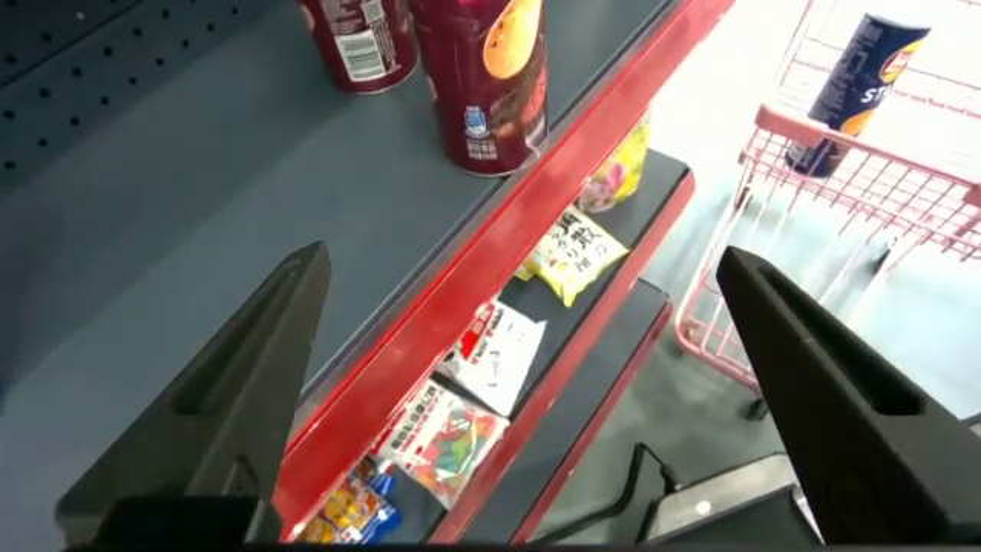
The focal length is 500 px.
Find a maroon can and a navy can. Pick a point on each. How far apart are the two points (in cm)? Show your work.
Maroon can: pixel (482, 36), depth ≈ 21.4 cm
Navy can: pixel (877, 54), depth ≈ 54.2 cm
Offset across the image ≈ 45.0 cm
Depth offset = 54.2 − 21.4 = 32.8 cm
Total distance = √(offset across the image² + depth offset²) = √(45.0² + 32.8²) = 55.7 cm
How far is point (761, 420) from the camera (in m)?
1.098
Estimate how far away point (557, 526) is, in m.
1.013
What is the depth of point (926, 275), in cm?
120.9
